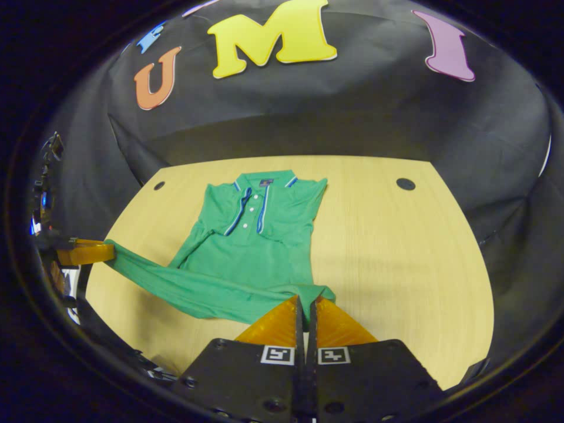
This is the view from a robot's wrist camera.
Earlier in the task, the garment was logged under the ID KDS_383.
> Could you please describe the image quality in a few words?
Wide fisheye view with dark edges
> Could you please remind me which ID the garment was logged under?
The garment was logged under the ID KDS_383.
> Compare the point at (455, 288) with the point at (294, 90): which one is closer to the camera?
The point at (455, 288), by the look of it.
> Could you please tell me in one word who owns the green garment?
Unknown
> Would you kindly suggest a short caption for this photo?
A robot's grippers hold the hem of a green polo shirt on a pale wooden table.
> does the shirt at (251, 234) sit further than 0.23 m away from the lens
Answer yes or no.
yes
